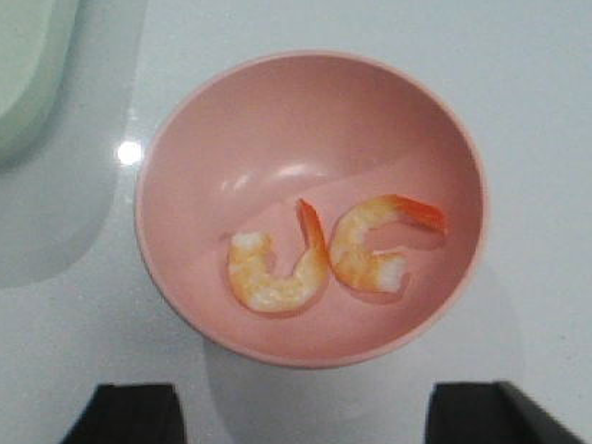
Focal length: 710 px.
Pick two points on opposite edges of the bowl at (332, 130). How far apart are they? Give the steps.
Actual size ~ 13.6 cm
Opposite edges: (135, 209), (486, 209)
Size in the image = 486 - 135 = 351 px
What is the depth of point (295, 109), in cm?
31.7
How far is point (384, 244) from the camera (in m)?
0.313
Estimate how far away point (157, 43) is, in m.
0.379
